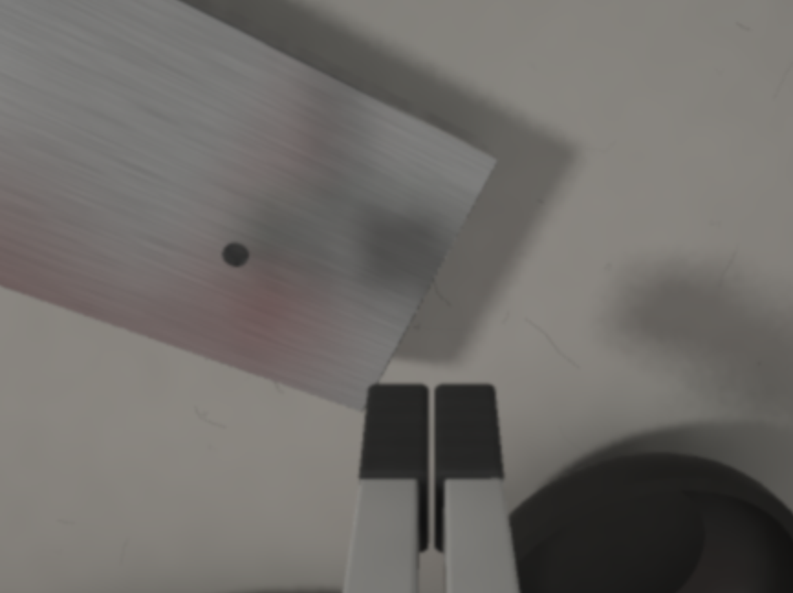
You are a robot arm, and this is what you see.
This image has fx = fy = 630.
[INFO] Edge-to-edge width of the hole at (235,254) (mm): 6
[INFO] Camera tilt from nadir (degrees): 25
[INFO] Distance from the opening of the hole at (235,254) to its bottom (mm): 6
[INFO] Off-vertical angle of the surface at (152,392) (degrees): 90
